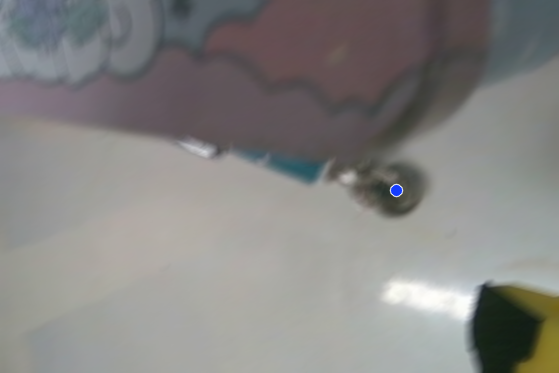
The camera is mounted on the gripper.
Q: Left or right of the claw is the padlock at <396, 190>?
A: I'm going with right.
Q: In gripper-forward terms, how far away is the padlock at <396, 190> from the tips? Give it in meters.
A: Roughly 0.049m.
